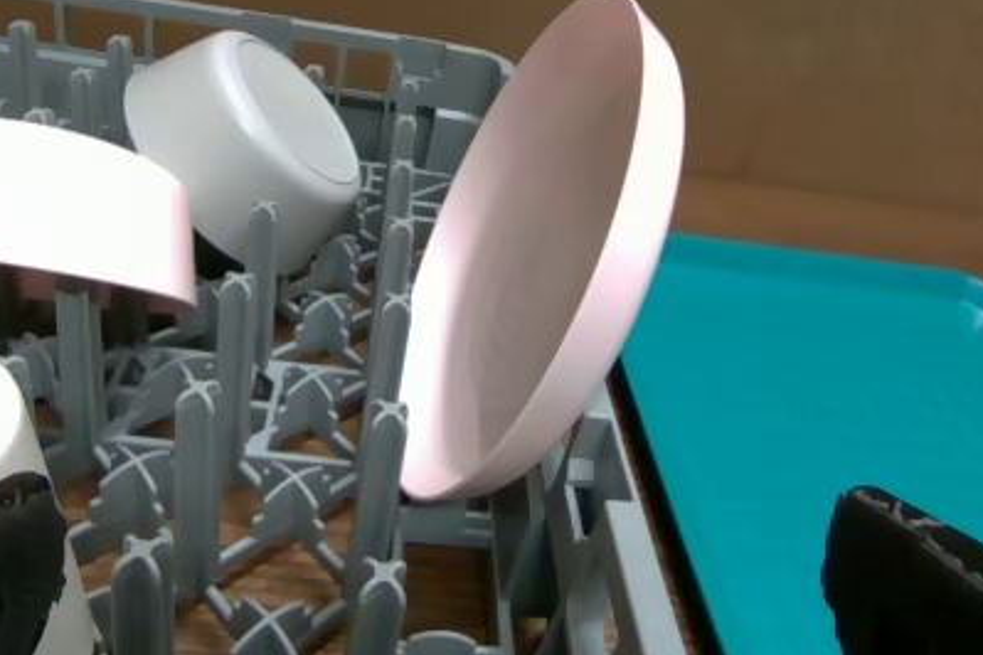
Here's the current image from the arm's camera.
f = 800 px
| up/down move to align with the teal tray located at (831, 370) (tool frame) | down 19 centimetres |
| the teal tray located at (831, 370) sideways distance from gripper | right 21 centimetres |
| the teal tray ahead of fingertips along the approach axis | 29 centimetres |
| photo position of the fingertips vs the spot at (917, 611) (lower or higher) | higher |
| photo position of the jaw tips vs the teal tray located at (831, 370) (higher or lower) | lower |
